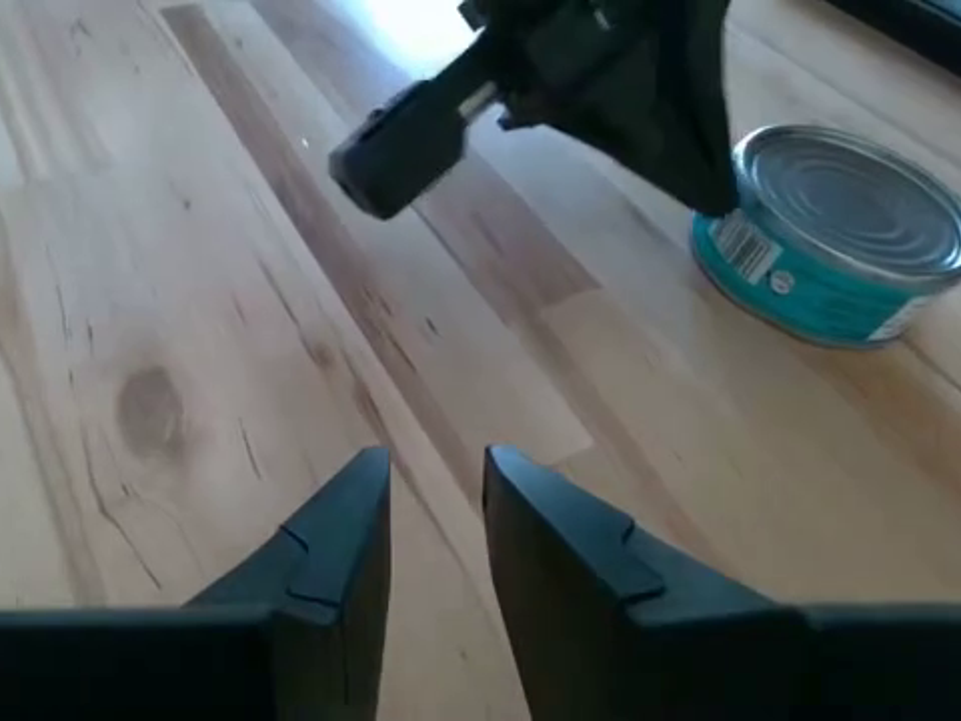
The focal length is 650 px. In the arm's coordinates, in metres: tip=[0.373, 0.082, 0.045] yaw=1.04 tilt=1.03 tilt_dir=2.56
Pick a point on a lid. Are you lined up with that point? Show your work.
Lid: at (849, 201)
Spot straight below the gripper: (408, 589)
Gap right in the picture ≈ 0.149 m
Gap up in the picture ≈ 0.125 m
Picture right, in the arm's axes = (cos(yaw), sin(yaw)) = (cos(1.04), sin(1.04)) = (0.506, 0.862)
Picture up, in the arm's axes = (-sin(yaw), cos(yaw)) = (-0.862, 0.506)
Move = gap right × picture right + gap up × picture up = 0.149 × (0.506, 0.862) + 0.125 × (-0.862, 0.506) = (-0.032, 0.192) m
New position = tip + move = (0.373, 0.082) + (-0.032, 0.192) = (0.341, 0.274) m
Distance to move = √((-0.032)² + 0.192²) = 0.195 m
Lined up (within 0.02 m)? 0.195 ≥ 0.02, so no
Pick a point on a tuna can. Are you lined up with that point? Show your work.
Tuna can: at (845, 241)
Spot straight below the gripper: (408, 589)
Gap right in the picture ≈ 0.138 m
Gap up in the picture ≈ 0.104 m
Picture right, in the arm's axes = (cos(yaw), sin(yaw)) = (cos(1.04), sin(1.04)) = (0.506, 0.862)
Picture up, in the arm's axes = (-sin(yaw), cos(yaw)) = (-0.862, 0.506)
Move = gap right × picture right + gap up × picture up = 0.138 × (0.506, 0.862) + 0.104 × (-0.862, 0.506) = (-0.020, 0.172) m
New position = tip + move = (0.373, 0.082) + (-0.020, 0.172) = (0.353, 0.254) m
Distance to move = √((-0.020)² + 0.172²) = 0.173 m
Lined up (within 0.02 m)? 0.173 ≥ 0.02, so no
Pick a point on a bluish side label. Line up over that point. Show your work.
Bluish side label: at (815, 299)
Spot straight below the gripper: (408, 589)
Gap right in the picture ≈ 0.134 m
Gap up in the picture ≈ 0.094 m
Picture right, in the arm's axes = (cos(yaw), sin(yaw)) = (cos(1.04), sin(1.04)) = (0.506, 0.862)
Picture up, in the arm's axes = (-sin(yaw), cos(yaw)) = (-0.862, 0.506)
Move = gap right × picture right + gap up × picture up = 0.134 × (0.506, 0.862) + 0.094 × (-0.862, 0.506) = (-0.013, 0.163) m
New position = tip + move = (0.373, 0.082) + (-0.013, 0.163) = (0.360, 0.245) m
Distance to move = √((-0.013)² + 0.163²) = 0.164 m
Lined up before the move (within 0.02 m)? 0.164 ≥ 0.02, so no
